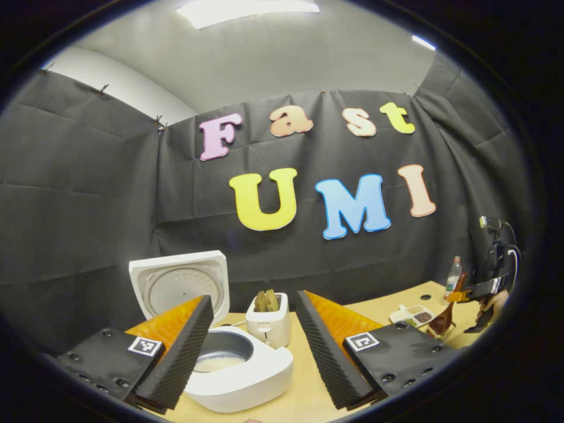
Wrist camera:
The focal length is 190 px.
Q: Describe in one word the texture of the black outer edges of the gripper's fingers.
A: Ridged
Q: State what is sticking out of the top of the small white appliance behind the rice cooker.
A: Slices of what looks like bread are sticking out of the top of the toaster.
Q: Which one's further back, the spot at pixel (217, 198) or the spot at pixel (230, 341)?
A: spot at pixel (217, 198)
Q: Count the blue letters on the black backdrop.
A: One
